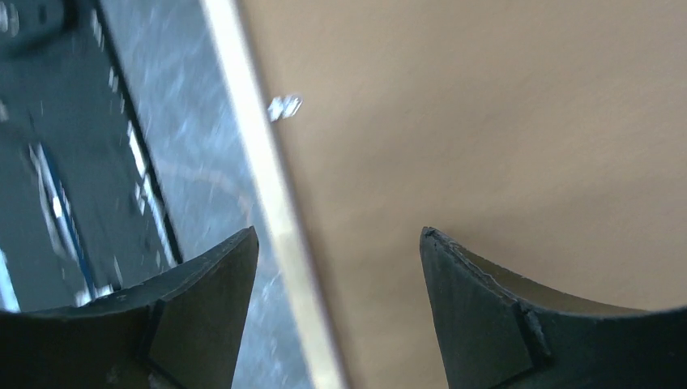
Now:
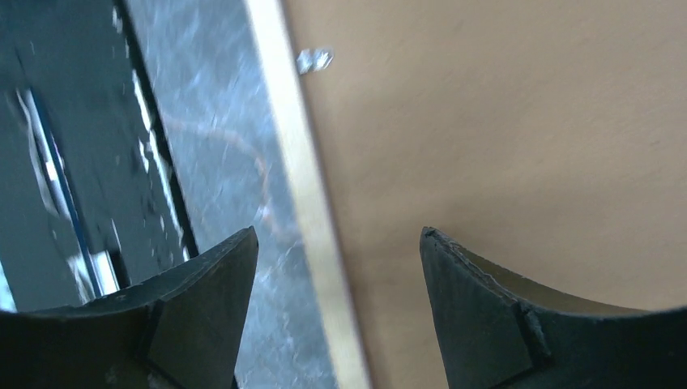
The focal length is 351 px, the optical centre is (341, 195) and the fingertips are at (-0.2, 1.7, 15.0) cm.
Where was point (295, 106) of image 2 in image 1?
[267, 151]
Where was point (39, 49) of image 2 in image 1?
[48, 109]
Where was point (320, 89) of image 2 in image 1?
[291, 133]
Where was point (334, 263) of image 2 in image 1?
[312, 290]
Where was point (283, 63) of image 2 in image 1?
[256, 113]
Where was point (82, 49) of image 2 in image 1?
[84, 107]
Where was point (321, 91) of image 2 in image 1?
[292, 134]
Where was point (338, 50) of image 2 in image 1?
[305, 97]
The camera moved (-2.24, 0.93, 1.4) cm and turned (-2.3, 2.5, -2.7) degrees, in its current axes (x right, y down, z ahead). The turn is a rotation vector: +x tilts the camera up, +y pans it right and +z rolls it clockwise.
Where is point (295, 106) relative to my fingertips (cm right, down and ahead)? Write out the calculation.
Match in image 1: (267, 151)
Lens distortion: small
Corrected for the turn = (267, 151) rotated by (2.3, -2.5, 2.7) degrees = (253, 132)
Shift in x = 253 − 295 = -42 px
Pixels from centre = 253 − 341 = -88 px
Depth = (focal length × move right − pixels from centre × move ahead) ÷ shift = (351 × (-2.24) − (-88) × 1.4) ÷ (-42) = (-786.24 − (-123.2)) ÷ (-42) = -663.04 ÷ (-42) = 15.8 cm
Right of the camera = (x − centre x) × depth ÷ focal length = (295 − 341) × 15.8 ÷ 351 = -2.1 cm
Down from the camera = (y − centre y) × depth ÷ focal length = (106 − 195) × 15.8 ÷ 351 = -4.0 cm
Offset = (right, down, depth) − fingertips = (-2.1, -4.0, 15.8) − (-0.2, 1.7, 15.0) = (-1.9, -5.7, 0.8) cm
Would closing now pinch that exact spot? no
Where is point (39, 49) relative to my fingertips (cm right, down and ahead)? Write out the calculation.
Match in image 1: (48, 109)
Lens distortion: small
Corrected for the turn = (48, 109) rotated by (2.3, -2.5, 2.7) degrees = (22, 75)
Shift in y = 75 − 49 = 26 px
Pixels from centre = 75 − 195 = -120 px
Depth = (focal length × move down − pixels from centre × move ahead) ÷ shift = (351 × 0.93 − (-120) × 1.4) ÷ 26 = (326.43 − (-168)) ÷ 26 = 494.43 ÷ 26 = 19.0 cm
Right of the camera ≈ -16.5 cm
Down from the camera ≈ -8.0 cm
Offset = (right, down, depth) − fingertips = (-16.5, -8.0, 19.0) − (-0.2, 1.7, 15.0) = (-16.3, -9.7, 4.0) cm
Would closing now pinch that exact spot? no
